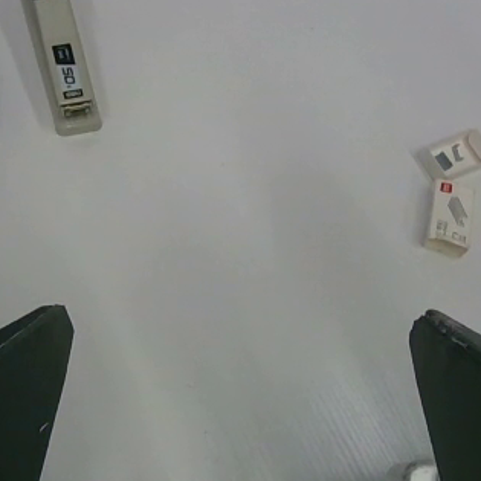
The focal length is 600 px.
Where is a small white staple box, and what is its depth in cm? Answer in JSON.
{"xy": [451, 216], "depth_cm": 43.2}
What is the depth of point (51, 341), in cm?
13.7
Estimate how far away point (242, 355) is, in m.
0.381
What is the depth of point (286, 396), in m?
0.375
